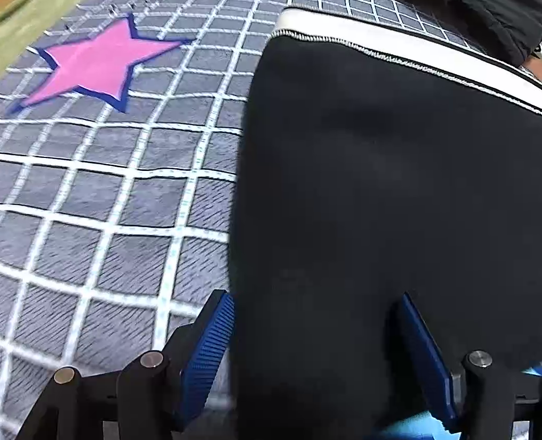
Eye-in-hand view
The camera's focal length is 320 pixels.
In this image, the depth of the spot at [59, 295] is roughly 13.0 centimetres.
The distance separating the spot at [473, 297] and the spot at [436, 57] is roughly 18.8 centimetres.
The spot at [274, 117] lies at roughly 17.3 centimetres from the camera.
